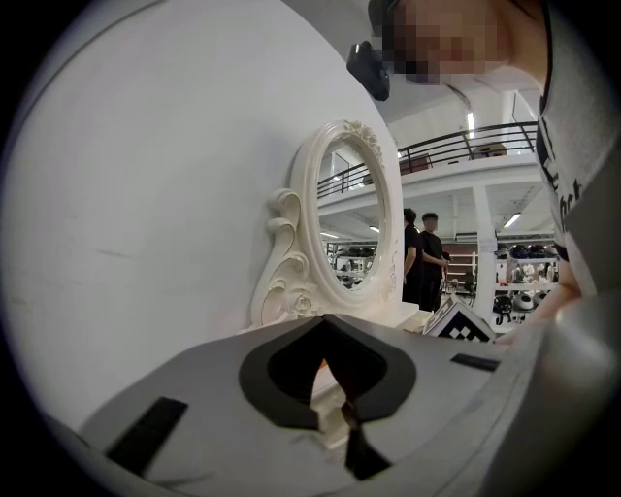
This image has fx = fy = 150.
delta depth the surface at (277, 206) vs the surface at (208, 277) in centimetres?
8

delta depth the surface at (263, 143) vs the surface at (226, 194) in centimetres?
4

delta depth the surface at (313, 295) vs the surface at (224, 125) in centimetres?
15

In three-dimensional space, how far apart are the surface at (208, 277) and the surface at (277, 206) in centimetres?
18

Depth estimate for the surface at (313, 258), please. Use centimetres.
34

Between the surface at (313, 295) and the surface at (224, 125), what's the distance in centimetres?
42

